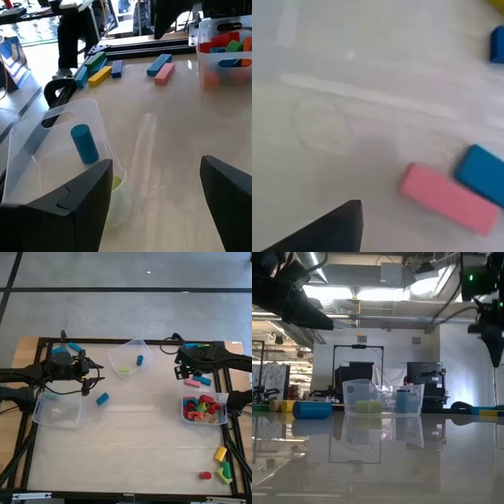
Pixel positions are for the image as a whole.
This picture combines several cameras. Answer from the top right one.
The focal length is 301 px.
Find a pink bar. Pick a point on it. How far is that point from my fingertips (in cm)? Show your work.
Where the fingertips would meet: pixel (445, 216), depth ≈ 10.9 cm
Pink bar: pixel (450, 198), depth ≈ 22.1 cm
Ahead = object depth - fingertip depth = 22.1 - 10.9 = 11.2 cm
Right of the fingertips ≈ 1.5 cm
Down from the fingertips ≈ 0.6 cm
Total distance = sqrt(ahead^2 + right^2 + down^2) = sqrt(11.2^2 + 1.5^2 + 0.6^2) = 11.3 cm
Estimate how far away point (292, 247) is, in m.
0.069
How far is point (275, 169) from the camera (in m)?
0.218
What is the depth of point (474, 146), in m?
0.222
